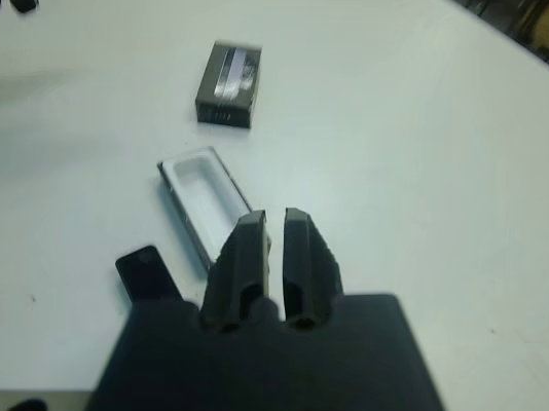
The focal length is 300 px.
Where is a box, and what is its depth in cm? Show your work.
Position in the image: (225, 99)
Edges: (201, 81), (256, 89)
Apparent span = sqrt((256 - 201)^2 + (89 - 81)^2) = 56 px
True span: about 5.5 cm
Depth = focal length * true span / apparent span = 300 * 5.5 / 56 = 29.5 cm
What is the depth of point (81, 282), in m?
0.21
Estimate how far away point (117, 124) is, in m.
0.29
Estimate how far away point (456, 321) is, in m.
0.22
